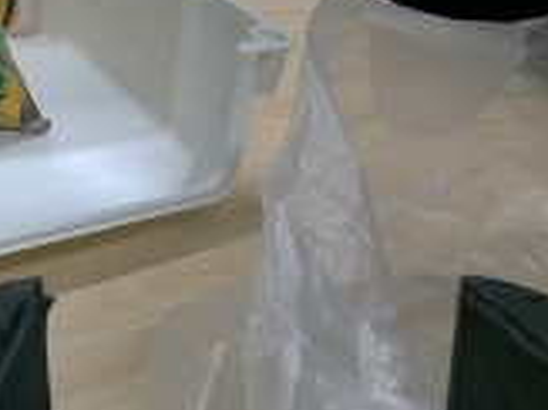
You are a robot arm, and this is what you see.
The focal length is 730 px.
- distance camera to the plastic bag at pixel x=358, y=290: 0.18 meters
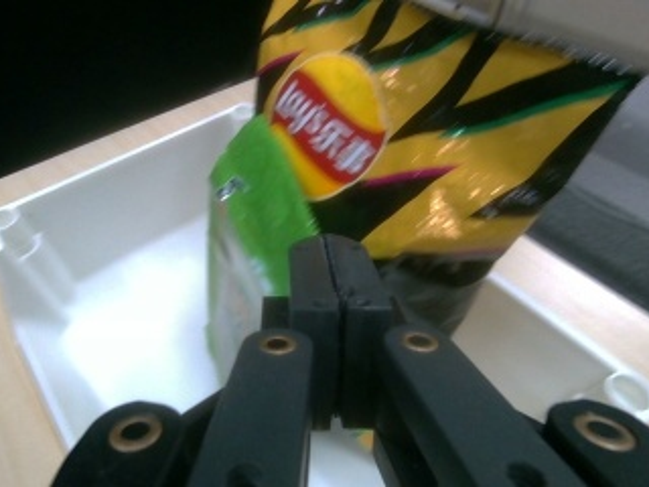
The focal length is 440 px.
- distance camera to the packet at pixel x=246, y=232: 0.17 meters
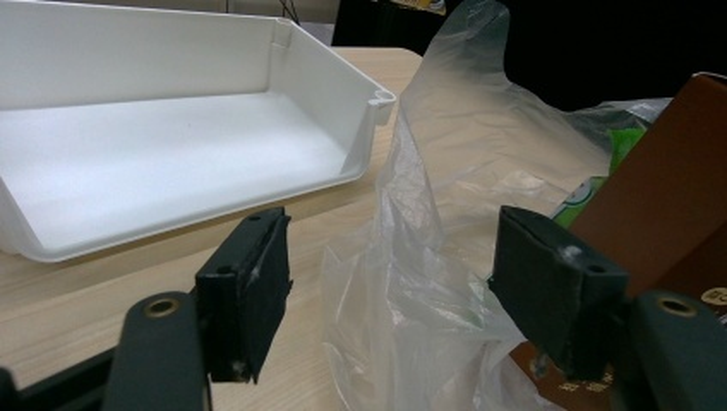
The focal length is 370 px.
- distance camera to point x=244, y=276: 0.07 meters
